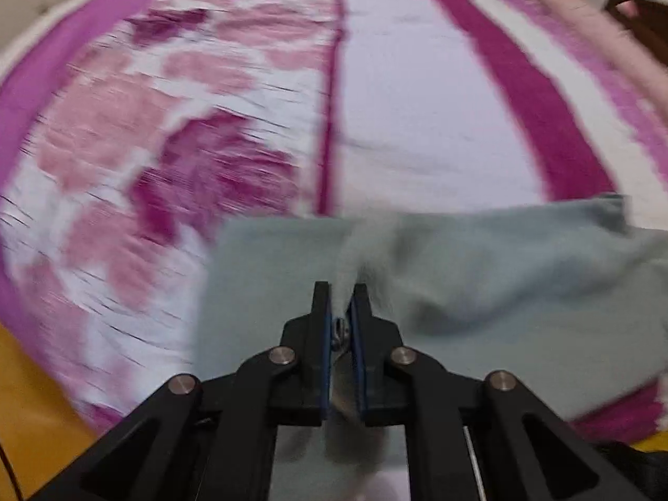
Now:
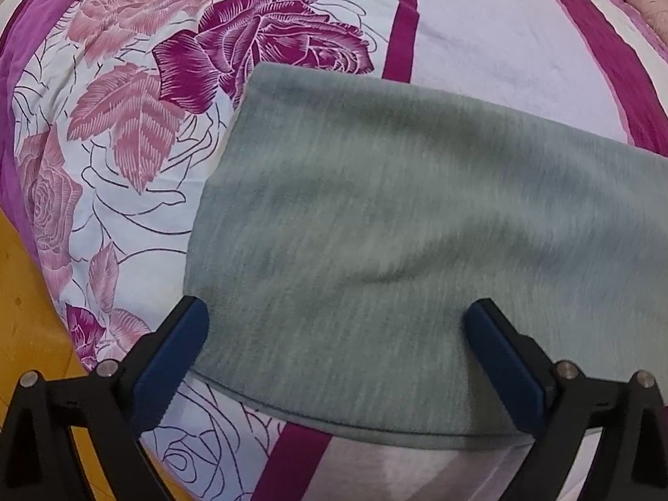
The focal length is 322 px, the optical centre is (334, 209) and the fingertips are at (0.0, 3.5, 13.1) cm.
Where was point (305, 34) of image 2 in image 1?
[244, 166]
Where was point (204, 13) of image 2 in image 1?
[157, 147]
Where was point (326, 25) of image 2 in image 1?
[260, 154]
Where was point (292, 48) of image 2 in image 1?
[235, 180]
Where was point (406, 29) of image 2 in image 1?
[328, 144]
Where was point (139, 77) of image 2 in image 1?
[116, 216]
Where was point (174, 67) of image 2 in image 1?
[142, 205]
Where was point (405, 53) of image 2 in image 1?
[329, 169]
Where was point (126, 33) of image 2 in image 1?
[94, 170]
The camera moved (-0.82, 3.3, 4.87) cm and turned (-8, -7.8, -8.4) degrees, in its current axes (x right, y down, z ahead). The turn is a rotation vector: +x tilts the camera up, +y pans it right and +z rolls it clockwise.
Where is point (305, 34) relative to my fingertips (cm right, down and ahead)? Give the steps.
In image 1: (244, 166)
Lens distortion: too large to triangulate
Depth: about 15.9 cm
Right of the camera: about -1.6 cm
Down from the camera: about -9.7 cm
Offset = (right, down, depth) - fingertips = (-1.6, -9.7, 15.9) - (0.0, 3.5, 13.1) = (-1.6, -13.2, 2.8) cm
Would closing now pinch that exact spot? no
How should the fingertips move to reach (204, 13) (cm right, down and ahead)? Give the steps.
In image 1: (157, 147)
Lens distortion: too large to triangulate
Depth: about 16.4 cm
Right of the camera: about -8.2 cm
Down from the camera: about -12.4 cm
Offset = (right, down, depth) - fingertips = (-8.2, -12.4, 16.4) - (0.0, 3.5, 13.1) = (-8.2, -15.9, 3.3) cm
Would closing now pinch that exact spot? no
